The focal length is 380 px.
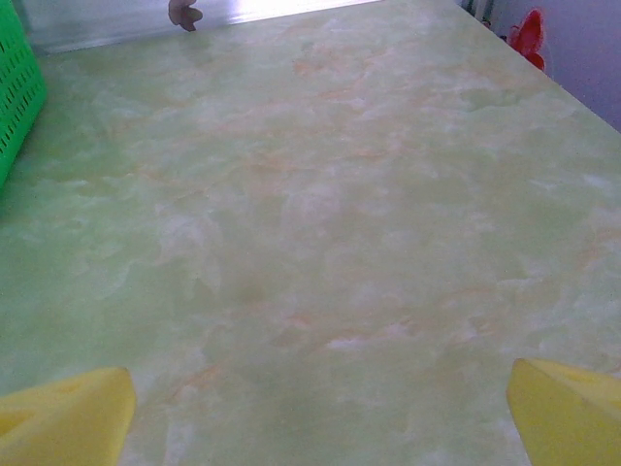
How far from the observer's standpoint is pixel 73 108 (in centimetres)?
30.4

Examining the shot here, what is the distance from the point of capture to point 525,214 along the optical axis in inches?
7.94

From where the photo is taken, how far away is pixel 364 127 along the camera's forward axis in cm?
26.0

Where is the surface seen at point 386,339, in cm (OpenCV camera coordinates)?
(3.2, 4.5, 16.3)

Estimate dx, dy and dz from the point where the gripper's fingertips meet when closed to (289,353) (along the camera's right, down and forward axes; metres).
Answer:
(-0.012, 0.015, 0.068)

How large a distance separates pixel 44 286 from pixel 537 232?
255 millimetres

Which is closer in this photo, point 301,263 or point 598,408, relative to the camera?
point 598,408

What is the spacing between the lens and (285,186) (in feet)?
0.747

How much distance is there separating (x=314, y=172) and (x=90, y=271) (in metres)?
0.136

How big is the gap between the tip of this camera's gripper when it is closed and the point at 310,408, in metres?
0.062

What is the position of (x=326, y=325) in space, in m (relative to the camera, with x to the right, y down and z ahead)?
(0.006, 0.041, 0.168)

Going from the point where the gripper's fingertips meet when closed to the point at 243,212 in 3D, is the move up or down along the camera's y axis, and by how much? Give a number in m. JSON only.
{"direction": "up", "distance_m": 0.049}

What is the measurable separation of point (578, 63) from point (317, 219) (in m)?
0.290

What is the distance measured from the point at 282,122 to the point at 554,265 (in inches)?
7.48

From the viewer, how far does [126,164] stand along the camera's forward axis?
0.252 metres

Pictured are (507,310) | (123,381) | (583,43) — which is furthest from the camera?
(583,43)

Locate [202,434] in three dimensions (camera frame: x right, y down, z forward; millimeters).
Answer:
(-42, 77, 143)

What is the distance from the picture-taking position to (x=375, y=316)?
0.556 ft

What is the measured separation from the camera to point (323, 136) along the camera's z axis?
0.256 m

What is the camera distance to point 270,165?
9.50 inches

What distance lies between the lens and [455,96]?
276mm

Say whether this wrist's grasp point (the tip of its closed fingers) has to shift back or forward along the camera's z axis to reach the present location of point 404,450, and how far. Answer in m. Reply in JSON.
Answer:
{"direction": "forward", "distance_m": 0.042}

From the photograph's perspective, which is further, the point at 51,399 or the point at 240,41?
the point at 240,41

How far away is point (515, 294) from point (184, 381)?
5.94 inches

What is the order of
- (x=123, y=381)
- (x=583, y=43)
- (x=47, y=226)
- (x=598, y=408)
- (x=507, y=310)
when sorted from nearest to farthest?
(x=598, y=408) < (x=123, y=381) < (x=507, y=310) < (x=47, y=226) < (x=583, y=43)

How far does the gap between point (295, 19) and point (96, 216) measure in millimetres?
287
